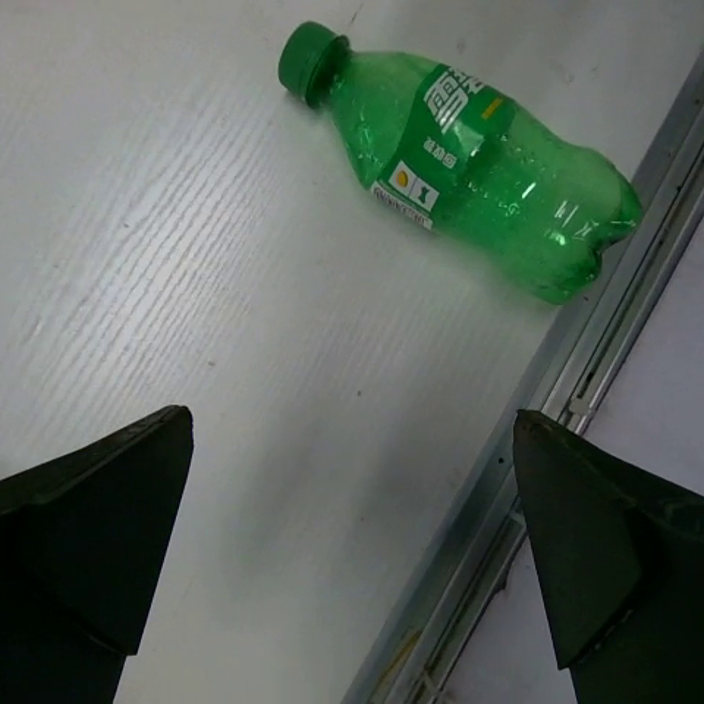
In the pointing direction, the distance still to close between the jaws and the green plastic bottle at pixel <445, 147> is 11.6cm.
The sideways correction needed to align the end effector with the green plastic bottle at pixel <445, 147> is 3.3cm to the right.
